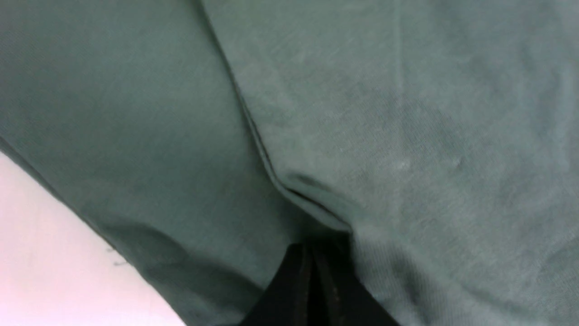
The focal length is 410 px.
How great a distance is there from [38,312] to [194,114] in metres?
0.096

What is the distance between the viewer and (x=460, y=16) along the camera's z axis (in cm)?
12.1

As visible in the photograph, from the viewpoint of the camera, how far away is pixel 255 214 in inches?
5.06

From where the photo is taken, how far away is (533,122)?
0.120m

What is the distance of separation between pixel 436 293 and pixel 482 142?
4.6 centimetres

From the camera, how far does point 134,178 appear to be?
0.427ft

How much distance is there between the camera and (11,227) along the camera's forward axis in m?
0.148

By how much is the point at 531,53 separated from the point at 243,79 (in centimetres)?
8.5

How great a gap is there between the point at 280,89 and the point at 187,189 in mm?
43

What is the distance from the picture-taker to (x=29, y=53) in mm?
129

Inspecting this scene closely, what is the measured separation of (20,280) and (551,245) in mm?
179

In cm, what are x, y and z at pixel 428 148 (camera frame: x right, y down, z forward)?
(3.7, -0.6, 11.8)

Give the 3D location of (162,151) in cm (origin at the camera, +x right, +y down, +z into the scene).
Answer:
(-4.3, -0.6, 12.9)

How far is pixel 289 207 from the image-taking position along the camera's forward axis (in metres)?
0.125

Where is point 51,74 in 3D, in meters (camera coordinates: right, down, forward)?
(-0.077, -0.030, 0.129)

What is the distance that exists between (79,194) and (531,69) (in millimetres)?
144

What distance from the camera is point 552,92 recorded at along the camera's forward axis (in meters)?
0.120

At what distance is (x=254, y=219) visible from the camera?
0.128 m
